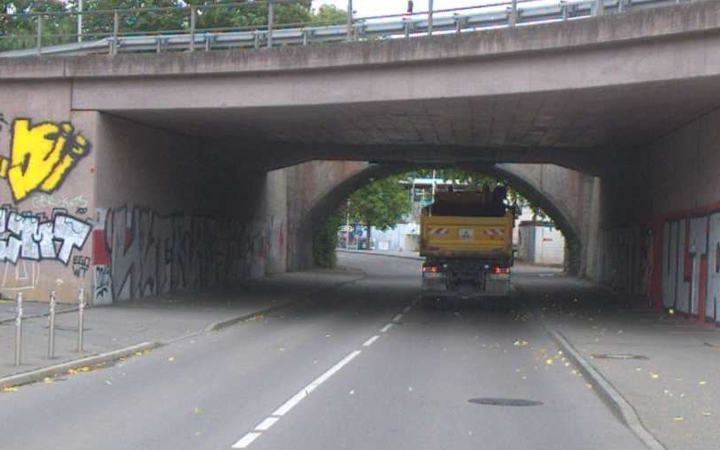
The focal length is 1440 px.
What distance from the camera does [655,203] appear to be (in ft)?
136

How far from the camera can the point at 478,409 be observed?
49.8 feet

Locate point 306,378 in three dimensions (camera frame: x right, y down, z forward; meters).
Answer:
(-0.71, 1.92, 18.85)

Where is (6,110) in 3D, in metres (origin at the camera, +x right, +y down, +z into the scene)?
(-8.53, -2.62, 34.78)

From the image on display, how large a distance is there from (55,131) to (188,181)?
10234 millimetres

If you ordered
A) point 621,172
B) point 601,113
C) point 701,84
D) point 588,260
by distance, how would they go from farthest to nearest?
1. point 588,260
2. point 621,172
3. point 601,113
4. point 701,84

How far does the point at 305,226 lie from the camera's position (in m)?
72.8

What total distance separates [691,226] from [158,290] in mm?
14982

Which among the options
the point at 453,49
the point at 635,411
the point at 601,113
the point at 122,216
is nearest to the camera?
the point at 635,411

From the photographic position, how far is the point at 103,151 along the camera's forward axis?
34.2 meters

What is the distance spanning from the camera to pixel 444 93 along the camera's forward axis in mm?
29437

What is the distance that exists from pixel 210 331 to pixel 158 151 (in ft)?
38.7

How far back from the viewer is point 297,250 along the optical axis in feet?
234

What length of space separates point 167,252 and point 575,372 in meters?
23.4

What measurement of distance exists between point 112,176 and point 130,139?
2025 mm

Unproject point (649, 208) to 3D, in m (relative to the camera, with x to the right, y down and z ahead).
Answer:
(8.56, -0.44, 42.60)

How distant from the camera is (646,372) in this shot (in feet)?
60.9

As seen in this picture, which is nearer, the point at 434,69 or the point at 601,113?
the point at 434,69

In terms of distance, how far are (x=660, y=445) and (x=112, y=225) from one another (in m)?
24.5

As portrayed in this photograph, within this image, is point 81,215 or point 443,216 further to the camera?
point 443,216

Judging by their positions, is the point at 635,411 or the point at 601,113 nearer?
the point at 635,411

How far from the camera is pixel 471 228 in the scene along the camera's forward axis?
3920 cm

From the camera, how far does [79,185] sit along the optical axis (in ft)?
112
